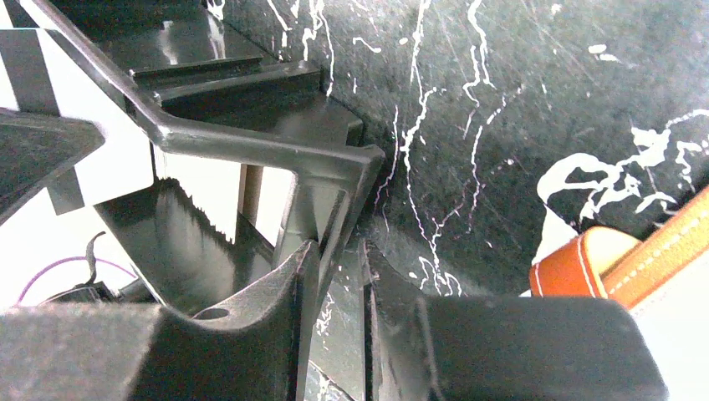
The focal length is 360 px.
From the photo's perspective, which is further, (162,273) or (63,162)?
(162,273)

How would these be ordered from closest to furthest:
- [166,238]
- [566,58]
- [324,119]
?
1. [566,58]
2. [324,119]
3. [166,238]

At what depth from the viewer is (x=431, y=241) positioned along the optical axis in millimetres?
153

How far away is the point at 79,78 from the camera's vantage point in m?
0.151

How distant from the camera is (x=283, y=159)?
114 mm

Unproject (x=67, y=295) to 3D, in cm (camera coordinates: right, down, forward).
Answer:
(-26.2, 8.3, 32.5)

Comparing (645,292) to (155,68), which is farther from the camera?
(155,68)

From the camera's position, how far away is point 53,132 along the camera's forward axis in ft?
0.487

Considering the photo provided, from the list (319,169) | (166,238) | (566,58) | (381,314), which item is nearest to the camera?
(381,314)

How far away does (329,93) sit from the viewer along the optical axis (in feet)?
0.522

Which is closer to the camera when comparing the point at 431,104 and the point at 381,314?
the point at 381,314

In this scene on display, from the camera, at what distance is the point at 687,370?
0.101 metres

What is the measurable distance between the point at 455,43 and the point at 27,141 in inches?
6.55

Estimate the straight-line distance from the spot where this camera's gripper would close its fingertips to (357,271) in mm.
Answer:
51

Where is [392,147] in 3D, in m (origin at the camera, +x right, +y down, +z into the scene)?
(0.015, -0.023, 0.148)

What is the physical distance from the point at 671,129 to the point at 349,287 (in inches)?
6.23

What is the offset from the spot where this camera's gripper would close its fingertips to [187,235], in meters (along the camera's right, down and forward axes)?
(-0.086, 0.000, 0.053)

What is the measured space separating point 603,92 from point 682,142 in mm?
22

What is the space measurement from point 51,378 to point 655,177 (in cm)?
12.5

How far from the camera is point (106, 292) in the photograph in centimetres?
34.9

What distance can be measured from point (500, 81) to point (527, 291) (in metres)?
0.075

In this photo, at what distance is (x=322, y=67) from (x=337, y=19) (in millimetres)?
21

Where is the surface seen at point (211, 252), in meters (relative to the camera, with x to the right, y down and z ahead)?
(-0.079, 0.027, 0.199)

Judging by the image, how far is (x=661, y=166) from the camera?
9.3cm

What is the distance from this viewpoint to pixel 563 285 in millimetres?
103

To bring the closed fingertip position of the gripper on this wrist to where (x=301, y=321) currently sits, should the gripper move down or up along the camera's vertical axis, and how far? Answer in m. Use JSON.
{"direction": "down", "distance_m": 0.019}

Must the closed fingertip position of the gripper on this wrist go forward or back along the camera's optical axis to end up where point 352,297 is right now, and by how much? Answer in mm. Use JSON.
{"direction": "forward", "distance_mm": 60}
